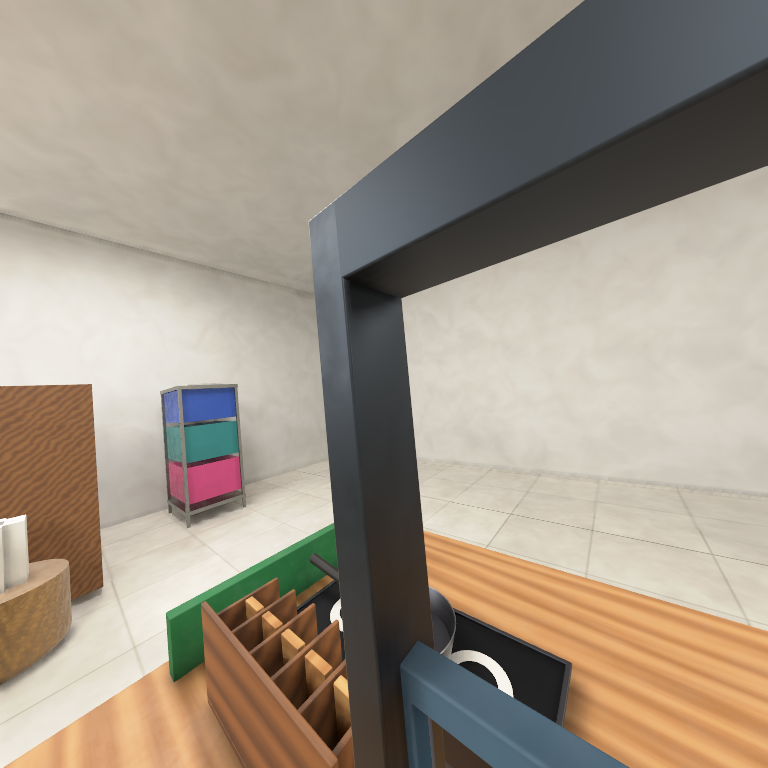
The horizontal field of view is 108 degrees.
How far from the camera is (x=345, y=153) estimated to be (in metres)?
2.395

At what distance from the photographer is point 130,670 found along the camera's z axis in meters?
1.307

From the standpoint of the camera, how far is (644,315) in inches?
111.71

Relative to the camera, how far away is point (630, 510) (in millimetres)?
2370

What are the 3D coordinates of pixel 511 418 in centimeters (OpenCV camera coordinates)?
(171.1, 46.3, 370.1)

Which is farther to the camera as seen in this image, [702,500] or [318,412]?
[318,412]

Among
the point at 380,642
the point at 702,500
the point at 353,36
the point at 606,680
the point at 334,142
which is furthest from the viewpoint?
the point at 702,500

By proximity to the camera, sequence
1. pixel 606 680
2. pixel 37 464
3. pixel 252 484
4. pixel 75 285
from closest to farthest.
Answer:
pixel 606 680 → pixel 37 464 → pixel 75 285 → pixel 252 484

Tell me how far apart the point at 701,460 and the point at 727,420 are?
1.391 feet

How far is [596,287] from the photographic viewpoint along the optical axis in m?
3.079

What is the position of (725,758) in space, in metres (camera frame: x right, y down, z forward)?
(0.415, 0.455, 0.335)

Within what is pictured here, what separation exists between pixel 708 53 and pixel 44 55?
10.167 feet

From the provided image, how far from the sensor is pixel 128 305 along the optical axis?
335.9 centimetres

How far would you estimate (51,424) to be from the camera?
5.857 ft

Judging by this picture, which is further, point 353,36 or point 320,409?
point 320,409

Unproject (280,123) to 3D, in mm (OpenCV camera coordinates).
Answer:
(-783, -1971, 2086)

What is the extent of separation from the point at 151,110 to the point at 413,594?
10.289 ft

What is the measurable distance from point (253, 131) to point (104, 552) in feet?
12.456

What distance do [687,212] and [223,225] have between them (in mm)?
4785

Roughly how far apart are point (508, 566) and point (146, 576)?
266.3 cm

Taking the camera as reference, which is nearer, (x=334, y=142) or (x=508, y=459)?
(x=334, y=142)

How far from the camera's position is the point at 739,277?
8.001ft

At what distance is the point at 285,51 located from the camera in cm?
166.1
